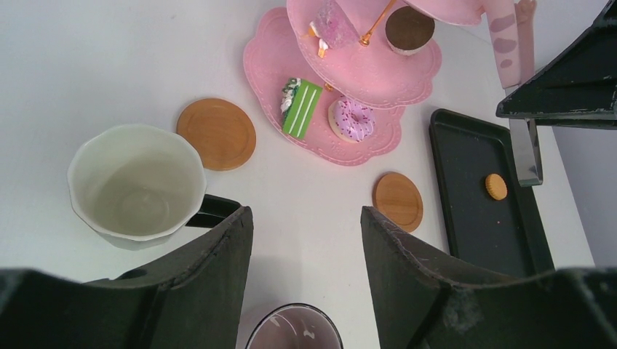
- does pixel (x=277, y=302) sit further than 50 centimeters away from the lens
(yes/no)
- no
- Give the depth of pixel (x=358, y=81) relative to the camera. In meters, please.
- Looks like 0.347 meters.
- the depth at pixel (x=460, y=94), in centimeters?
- Approximately 62.4 centimeters.
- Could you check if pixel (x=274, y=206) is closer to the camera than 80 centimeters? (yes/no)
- yes
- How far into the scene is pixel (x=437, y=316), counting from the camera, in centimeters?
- I'd say 6.2 centimeters.
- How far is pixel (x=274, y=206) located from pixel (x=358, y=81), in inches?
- 6.7 inches or so.
